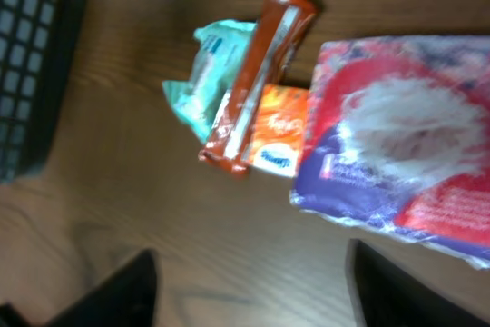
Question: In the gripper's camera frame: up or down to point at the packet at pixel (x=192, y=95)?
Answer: Up

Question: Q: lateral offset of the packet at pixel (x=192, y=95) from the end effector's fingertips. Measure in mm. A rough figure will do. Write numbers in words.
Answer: Left: fifty-two millimetres

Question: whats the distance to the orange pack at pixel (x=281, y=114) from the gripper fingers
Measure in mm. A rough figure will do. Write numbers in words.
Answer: One hundred sixty-eight millimetres

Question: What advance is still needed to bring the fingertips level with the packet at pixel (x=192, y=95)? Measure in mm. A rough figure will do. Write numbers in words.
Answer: Two hundred nine millimetres

